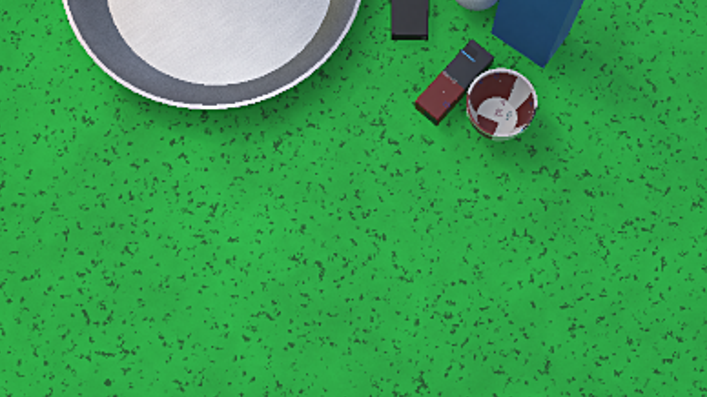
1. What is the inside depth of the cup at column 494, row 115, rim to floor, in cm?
3.8
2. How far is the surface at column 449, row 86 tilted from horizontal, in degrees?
1
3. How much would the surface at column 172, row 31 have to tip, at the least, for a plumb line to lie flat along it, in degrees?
90
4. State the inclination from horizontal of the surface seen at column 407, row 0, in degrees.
0
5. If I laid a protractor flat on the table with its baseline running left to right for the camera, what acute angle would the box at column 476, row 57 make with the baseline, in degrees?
48
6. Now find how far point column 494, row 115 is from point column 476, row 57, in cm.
4.7
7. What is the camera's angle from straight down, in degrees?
12
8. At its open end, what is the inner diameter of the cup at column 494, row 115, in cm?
4.9
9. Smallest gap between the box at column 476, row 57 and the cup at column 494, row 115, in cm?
0.7
